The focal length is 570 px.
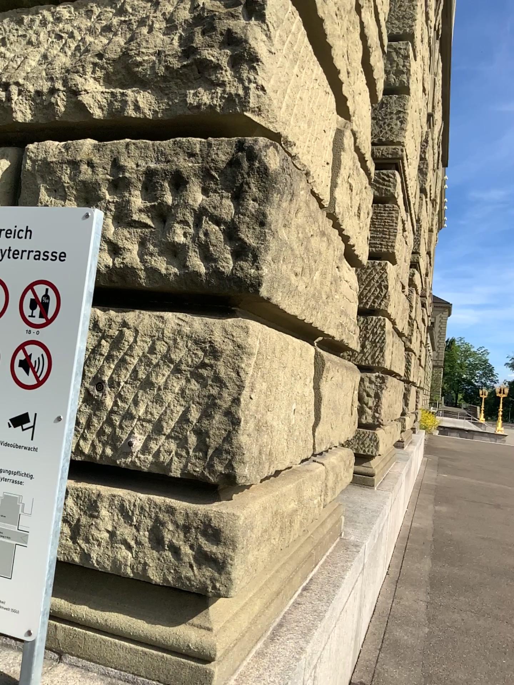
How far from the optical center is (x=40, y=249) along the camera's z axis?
1.55 metres

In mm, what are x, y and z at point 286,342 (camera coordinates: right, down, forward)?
(101, 25, 1896)

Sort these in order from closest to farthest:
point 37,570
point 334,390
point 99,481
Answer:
1. point 37,570
2. point 99,481
3. point 334,390

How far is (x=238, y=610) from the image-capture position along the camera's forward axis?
173 cm

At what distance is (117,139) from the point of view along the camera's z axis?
1.78m

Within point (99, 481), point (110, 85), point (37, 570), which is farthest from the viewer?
point (110, 85)

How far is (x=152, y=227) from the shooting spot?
1.62m

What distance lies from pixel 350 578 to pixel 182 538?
4.40 feet

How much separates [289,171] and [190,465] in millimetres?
900

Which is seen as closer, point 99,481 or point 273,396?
point 99,481

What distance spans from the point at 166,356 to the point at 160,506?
1.30 ft

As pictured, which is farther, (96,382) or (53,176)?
(53,176)

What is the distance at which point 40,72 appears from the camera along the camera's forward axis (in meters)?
1.85

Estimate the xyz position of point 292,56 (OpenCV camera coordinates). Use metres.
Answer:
(0.12, -0.91, 1.86)

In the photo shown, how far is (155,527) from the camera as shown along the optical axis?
1.49 m

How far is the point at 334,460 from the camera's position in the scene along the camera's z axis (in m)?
2.75

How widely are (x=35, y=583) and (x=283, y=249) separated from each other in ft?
3.69

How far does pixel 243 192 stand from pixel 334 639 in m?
1.55

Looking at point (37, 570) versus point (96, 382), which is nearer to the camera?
point (37, 570)

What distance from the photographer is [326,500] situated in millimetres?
2646

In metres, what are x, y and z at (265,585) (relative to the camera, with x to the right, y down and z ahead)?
(0.03, 0.85, 1.94)

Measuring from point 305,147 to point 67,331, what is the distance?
1084 millimetres

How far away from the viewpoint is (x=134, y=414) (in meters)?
1.58
